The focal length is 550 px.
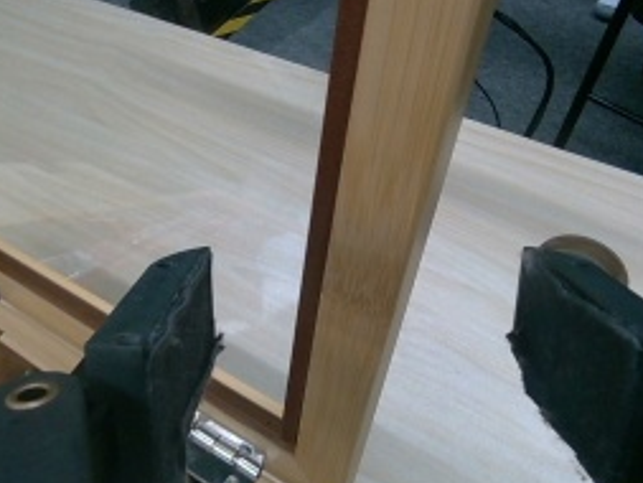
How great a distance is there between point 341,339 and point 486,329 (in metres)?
0.175

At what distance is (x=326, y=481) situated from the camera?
0.169 meters

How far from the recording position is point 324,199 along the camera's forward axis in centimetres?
11.7

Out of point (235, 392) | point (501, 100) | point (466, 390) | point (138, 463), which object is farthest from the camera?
point (501, 100)

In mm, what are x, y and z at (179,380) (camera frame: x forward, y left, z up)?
(78, 20, -20)

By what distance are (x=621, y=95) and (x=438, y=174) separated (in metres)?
1.378

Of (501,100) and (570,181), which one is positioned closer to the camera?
(570,181)

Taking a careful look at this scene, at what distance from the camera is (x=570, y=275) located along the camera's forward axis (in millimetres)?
86

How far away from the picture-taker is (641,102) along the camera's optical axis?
49.26 inches

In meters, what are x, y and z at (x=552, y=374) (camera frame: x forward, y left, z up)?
(0.087, -0.037, -0.021)

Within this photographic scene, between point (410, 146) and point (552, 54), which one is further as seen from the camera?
point (552, 54)

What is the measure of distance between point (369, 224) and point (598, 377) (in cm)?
5.2

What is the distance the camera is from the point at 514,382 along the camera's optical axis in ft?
0.887

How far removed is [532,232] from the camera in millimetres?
320

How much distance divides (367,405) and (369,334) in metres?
0.026

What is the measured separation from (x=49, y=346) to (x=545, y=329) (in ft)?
0.625

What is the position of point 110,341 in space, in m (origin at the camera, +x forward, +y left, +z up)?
(0.069, 0.027, -0.013)

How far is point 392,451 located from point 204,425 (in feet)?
0.339

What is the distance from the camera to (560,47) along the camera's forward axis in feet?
4.494

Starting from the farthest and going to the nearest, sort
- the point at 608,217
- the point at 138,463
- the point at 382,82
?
the point at 608,217
the point at 382,82
the point at 138,463

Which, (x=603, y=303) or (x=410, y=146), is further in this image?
(x=410, y=146)

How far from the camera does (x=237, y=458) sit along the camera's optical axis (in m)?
0.185

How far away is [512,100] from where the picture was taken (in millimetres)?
1282
